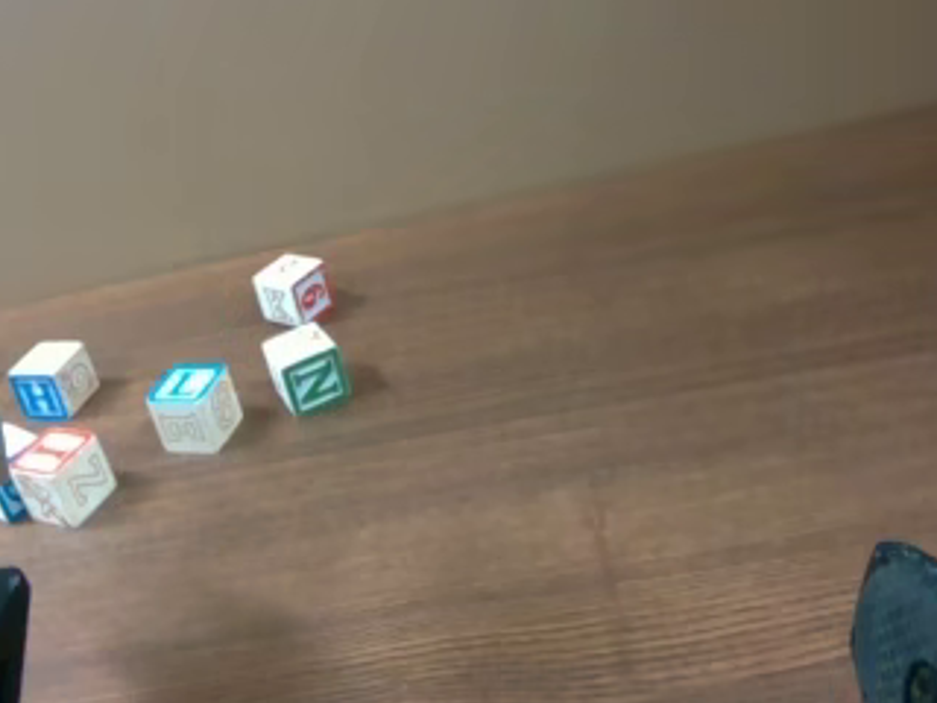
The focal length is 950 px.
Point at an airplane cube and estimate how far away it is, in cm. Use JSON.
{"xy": [194, 411], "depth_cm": 43.5}
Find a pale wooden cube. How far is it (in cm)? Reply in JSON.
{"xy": [60, 470], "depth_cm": 40.9}
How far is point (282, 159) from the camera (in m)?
0.630
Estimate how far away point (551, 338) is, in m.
0.471
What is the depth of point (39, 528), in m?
0.421
